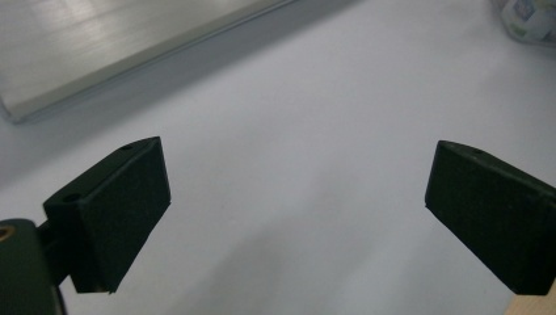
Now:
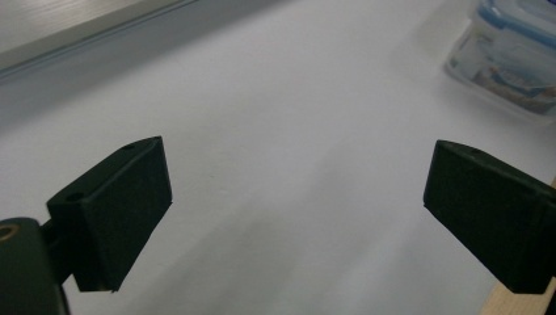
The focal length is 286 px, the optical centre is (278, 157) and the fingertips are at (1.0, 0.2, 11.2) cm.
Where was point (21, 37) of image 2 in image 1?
[54, 81]
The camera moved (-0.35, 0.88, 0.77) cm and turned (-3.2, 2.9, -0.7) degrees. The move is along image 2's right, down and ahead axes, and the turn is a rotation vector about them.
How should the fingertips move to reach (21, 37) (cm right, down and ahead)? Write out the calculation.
Match in image 1: (54, 81)
Lens distortion: small
Corrected for the turn = (54, 81) rotated by (3.2, -2.9, 0.7) degrees = (27, 57)
Parallax in y = 57 − 37 = 20 px
Pixels from centre = 57 − 157 = -100 px
Depth = (focal length × move down − pixels from centre × move ahead) ÷ parallax = (286 × 0.88 − (-100) × 0.77) ÷ 20 = (251.68 − (-77)) ÷ 20 = 328.68 ÷ 20 = 16.4 cm
Right of the camera ≈ -14.9 cm
Down from the camera ≈ -7.0 cm
Offset = (right, down, depth) − fingertips = (-14.9, -7.0, 16.4) − (1.0, 0.2, 11.2) = (-15.9, -7.2, 5.2) cm
If I closed now, would that point be between the fingertips? no
